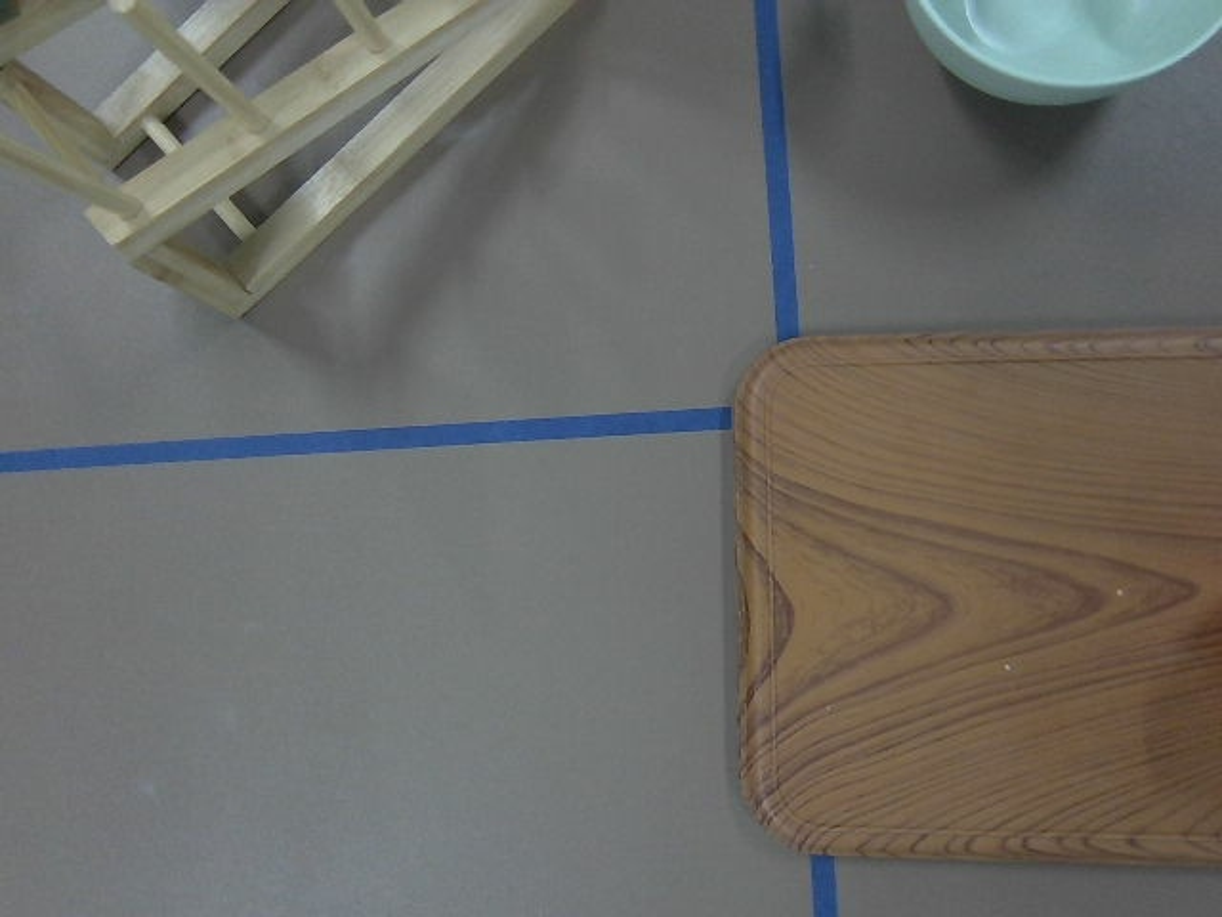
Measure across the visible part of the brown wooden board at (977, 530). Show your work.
Actual size ≈ 21.1 cm
Edge pixels: (977, 337), (977, 858)
Size in the image = 858 − 337 = 521 px
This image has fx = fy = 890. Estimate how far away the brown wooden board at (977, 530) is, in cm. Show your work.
Distance = focal length × actual size ÷ size in the image = 890 × 21.1 ÷ 521 = 36.0 cm
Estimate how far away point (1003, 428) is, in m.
0.365
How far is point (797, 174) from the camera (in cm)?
39.4
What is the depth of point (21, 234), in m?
0.431
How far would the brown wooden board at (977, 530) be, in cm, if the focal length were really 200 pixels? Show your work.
Distance = focal length × actual size ÷ size in the image = 200 × 21.1 ÷ 521 = 8.1 cm
